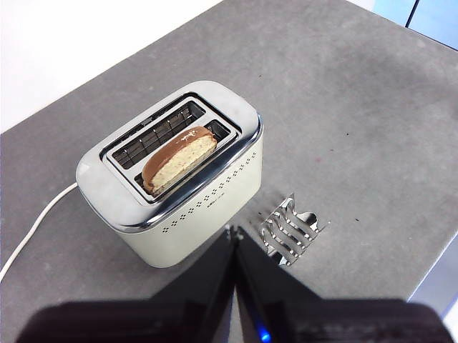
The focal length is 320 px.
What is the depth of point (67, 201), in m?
0.613
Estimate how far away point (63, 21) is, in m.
0.668
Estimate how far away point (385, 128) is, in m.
0.660
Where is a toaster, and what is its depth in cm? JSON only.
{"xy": [166, 225], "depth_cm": 41.0}
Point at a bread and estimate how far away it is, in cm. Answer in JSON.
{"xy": [193, 146], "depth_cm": 41.8}
